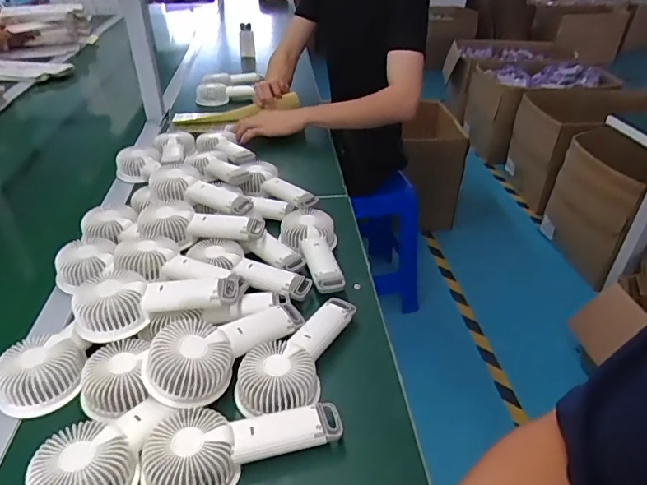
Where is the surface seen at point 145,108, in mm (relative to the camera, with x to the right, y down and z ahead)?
(-419, -314, 1099)

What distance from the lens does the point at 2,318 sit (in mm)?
1217

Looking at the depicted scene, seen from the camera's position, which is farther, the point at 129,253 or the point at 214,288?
the point at 129,253

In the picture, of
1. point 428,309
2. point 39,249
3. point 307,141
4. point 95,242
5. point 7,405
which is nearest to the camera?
point 7,405

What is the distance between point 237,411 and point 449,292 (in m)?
1.33

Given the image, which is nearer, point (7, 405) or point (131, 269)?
point (7, 405)

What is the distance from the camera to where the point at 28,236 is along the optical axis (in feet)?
4.39

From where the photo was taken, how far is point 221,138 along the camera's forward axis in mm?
920

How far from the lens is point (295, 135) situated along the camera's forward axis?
3.354 ft

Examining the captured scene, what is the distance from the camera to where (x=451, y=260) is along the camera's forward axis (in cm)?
189.8

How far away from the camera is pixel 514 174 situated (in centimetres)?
231.3

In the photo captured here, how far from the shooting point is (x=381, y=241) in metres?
1.72

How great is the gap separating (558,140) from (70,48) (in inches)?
75.36

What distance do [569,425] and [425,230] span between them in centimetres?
164.1

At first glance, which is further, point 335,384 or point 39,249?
point 39,249

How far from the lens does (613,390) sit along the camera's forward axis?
0.33m

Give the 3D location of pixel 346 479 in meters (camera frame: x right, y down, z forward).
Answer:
(0.023, 0.237, 0.466)

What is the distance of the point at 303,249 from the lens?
2.229 ft

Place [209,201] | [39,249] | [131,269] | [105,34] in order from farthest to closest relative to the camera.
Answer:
1. [105,34]
2. [39,249]
3. [209,201]
4. [131,269]

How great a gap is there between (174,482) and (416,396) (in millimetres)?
1304

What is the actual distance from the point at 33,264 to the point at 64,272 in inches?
34.81

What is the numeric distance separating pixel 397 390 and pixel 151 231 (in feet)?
1.27

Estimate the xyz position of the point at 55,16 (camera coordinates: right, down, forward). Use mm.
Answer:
(-937, -793, 1635)
